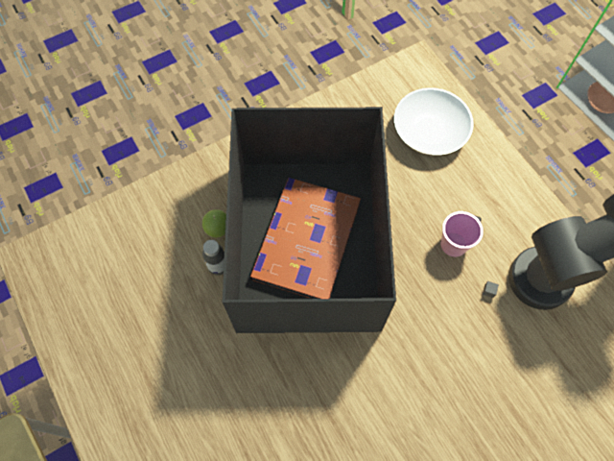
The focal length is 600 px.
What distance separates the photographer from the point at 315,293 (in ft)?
4.05

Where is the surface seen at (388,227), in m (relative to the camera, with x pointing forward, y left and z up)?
(1.094, -0.148, 0.006)

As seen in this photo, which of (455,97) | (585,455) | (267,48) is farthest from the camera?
(267,48)

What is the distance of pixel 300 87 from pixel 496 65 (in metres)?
0.89

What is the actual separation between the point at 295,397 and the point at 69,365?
18.02 inches

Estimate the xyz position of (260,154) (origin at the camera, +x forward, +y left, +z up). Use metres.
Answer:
(1.342, 0.104, 0.171)

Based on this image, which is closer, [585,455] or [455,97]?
[585,455]

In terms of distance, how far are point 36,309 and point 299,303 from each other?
59.0 centimetres

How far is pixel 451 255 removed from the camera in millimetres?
1295

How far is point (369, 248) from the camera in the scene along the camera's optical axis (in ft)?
4.27

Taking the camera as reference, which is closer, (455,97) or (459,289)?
(459,289)

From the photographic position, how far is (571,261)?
1.08 metres

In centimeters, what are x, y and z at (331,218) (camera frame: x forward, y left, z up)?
(130.1, -5.3, 2.6)

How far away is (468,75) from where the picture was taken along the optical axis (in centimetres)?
265.6

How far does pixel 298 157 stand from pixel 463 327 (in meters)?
0.52

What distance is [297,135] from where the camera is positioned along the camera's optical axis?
4.184 feet

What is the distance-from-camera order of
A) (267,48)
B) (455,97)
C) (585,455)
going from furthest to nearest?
1. (267,48)
2. (455,97)
3. (585,455)

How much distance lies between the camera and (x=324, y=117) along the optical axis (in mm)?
1214

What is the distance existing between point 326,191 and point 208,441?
571mm

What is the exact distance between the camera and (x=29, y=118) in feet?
8.41

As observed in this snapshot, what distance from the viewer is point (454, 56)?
269.8cm

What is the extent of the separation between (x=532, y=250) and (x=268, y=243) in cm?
56.2
